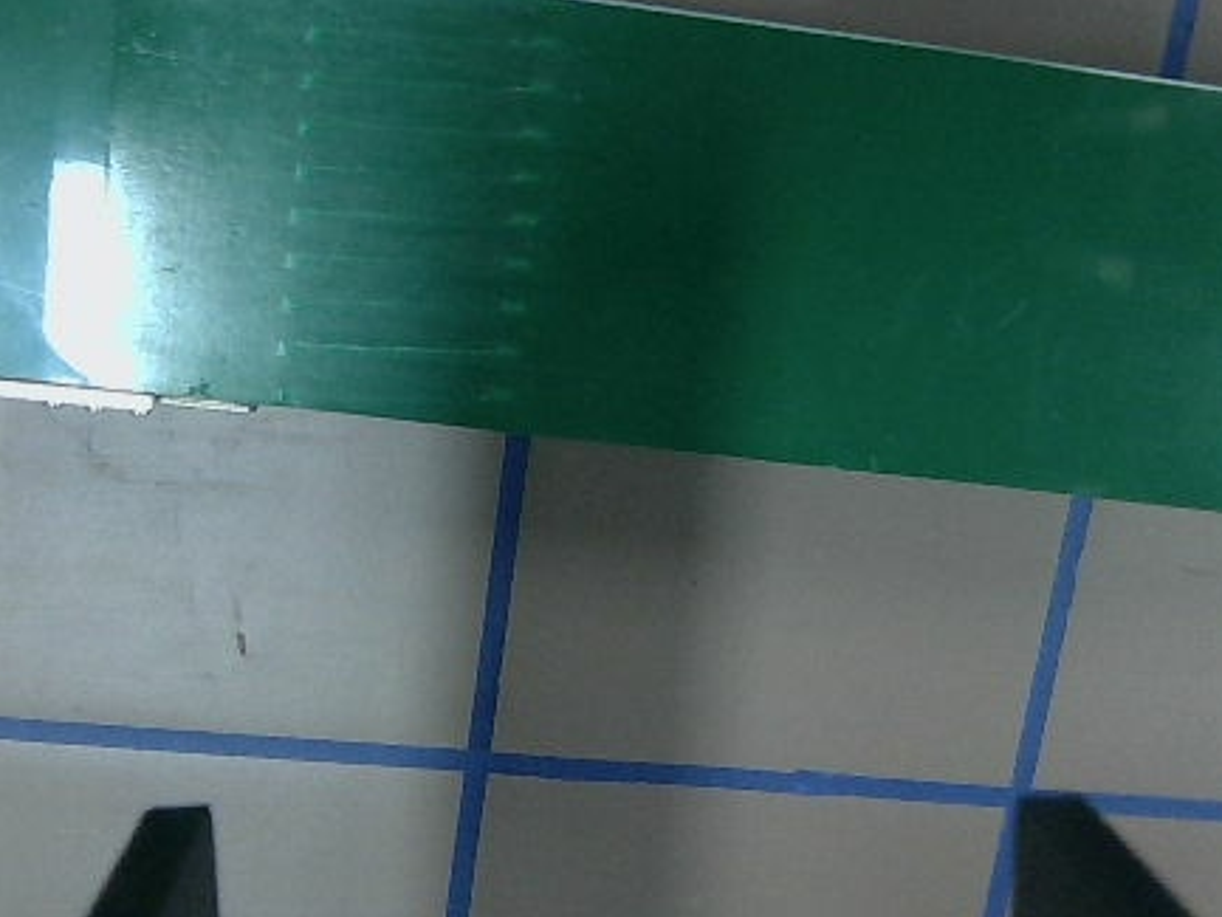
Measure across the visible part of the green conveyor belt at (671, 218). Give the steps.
True size ≈ 14.9 cm
Edge pixels: (647, 445), (693, 15)
Size in pixels = √((693 − 647)² + (445 − 15)²) = 432 px
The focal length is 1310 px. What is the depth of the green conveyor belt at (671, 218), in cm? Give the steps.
Distance = focal length × true size / size in pixels = 1310 × 14.9 / 432 = 45.2 cm
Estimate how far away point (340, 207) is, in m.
0.442
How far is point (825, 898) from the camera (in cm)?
58.1
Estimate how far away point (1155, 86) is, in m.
0.455
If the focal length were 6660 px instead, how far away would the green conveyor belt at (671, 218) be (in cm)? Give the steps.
Distance = focal length × true size / size in pixels = 6660 × 14.9 / 432 = 229.7 cm
